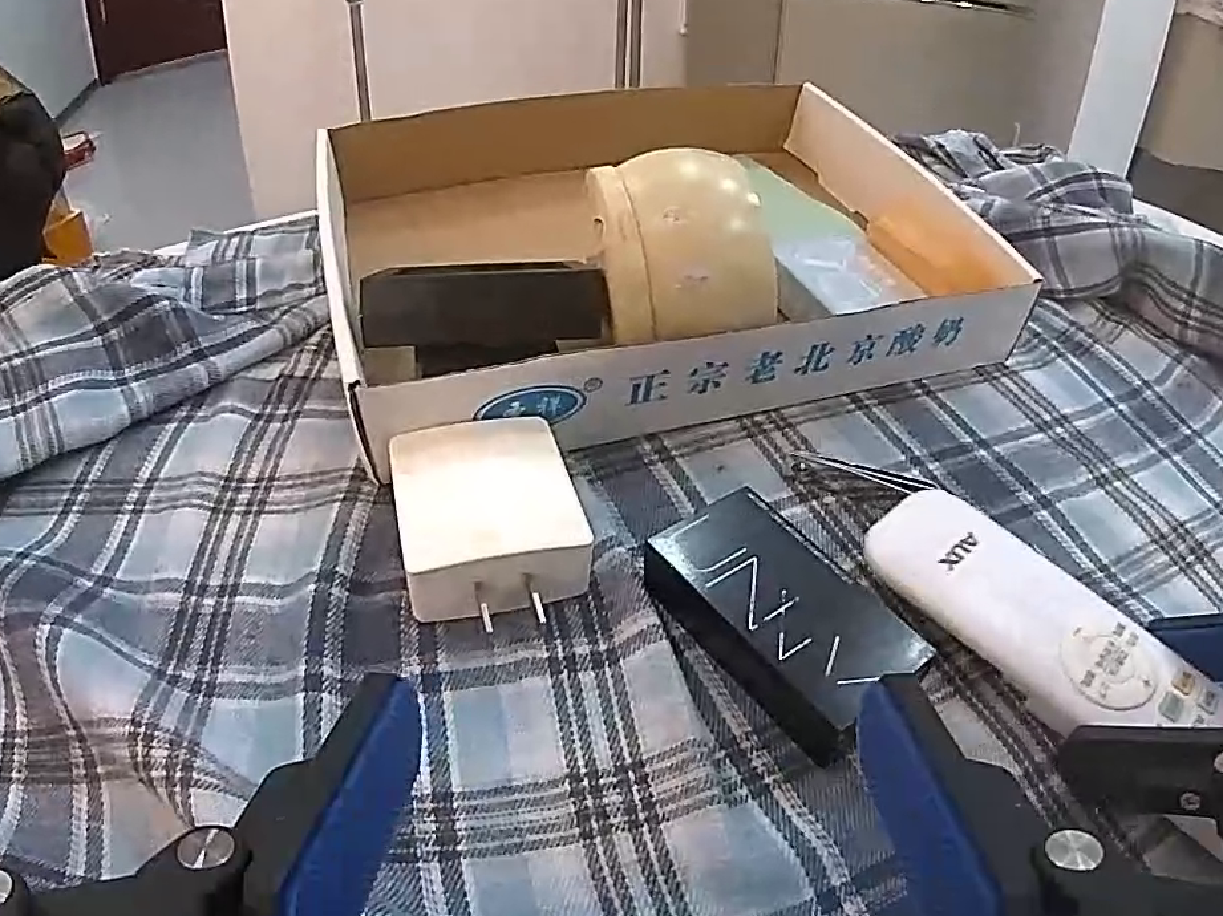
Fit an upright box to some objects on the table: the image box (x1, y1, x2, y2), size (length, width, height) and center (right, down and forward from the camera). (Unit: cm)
white power adapter: [389, 417, 594, 633]; [4.8, 4.3, 2.1]; [-3.1, 1.7, 20.5] cm

